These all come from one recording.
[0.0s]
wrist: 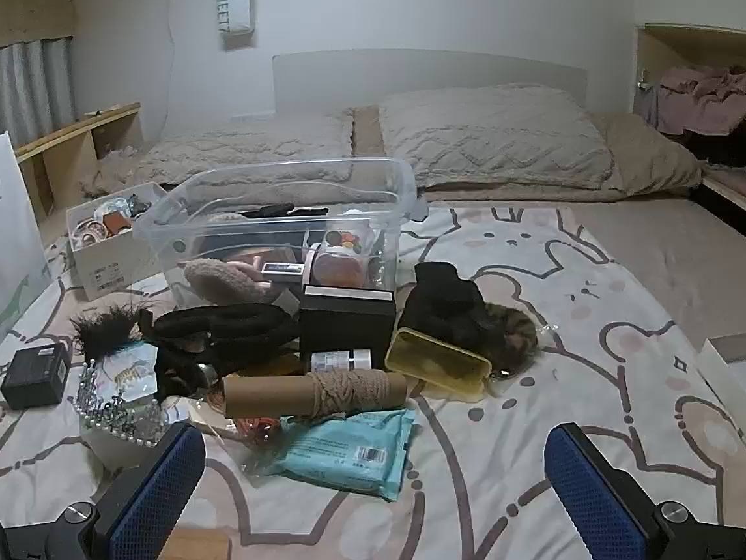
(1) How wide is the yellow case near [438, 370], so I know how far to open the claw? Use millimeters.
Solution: I'd say 55 mm.
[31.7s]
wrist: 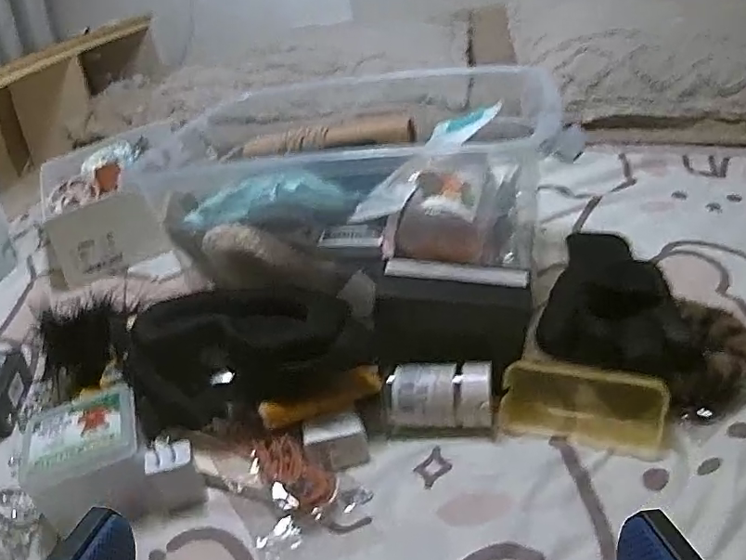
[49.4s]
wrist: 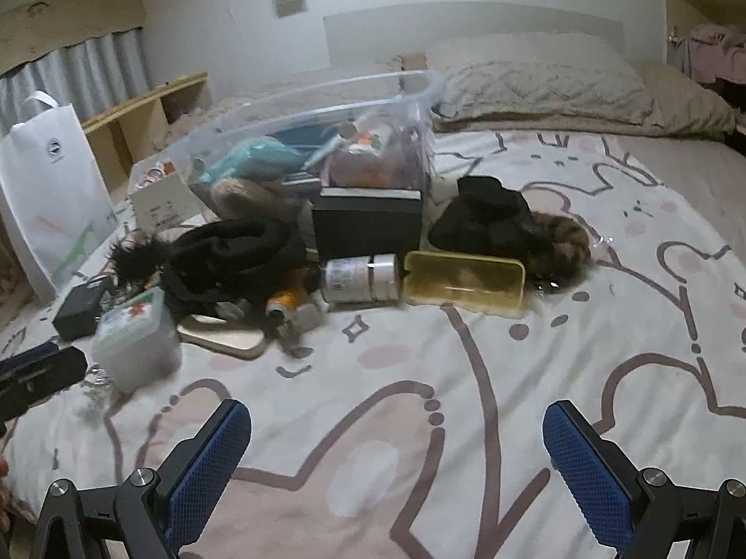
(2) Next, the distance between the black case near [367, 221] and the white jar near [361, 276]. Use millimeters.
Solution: Roughly 57 mm.
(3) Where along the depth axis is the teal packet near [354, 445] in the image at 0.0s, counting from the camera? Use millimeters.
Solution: The camera is 383 mm from the teal packet near [354, 445] in the image at 0.0s.
